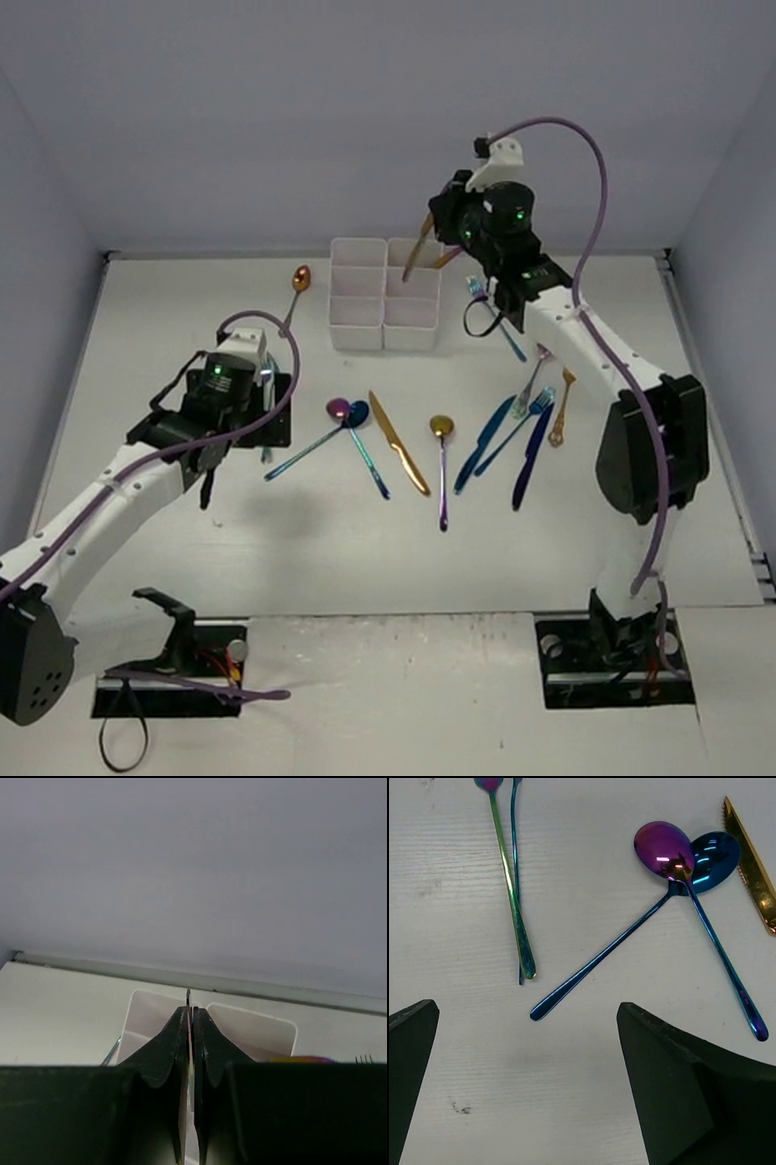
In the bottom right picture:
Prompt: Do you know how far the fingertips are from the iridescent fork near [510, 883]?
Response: about 0.141 m

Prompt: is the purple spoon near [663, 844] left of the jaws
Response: no

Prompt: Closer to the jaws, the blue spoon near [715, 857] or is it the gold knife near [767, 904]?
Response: the blue spoon

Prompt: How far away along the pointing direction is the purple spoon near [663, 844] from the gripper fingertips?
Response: about 0.149 m

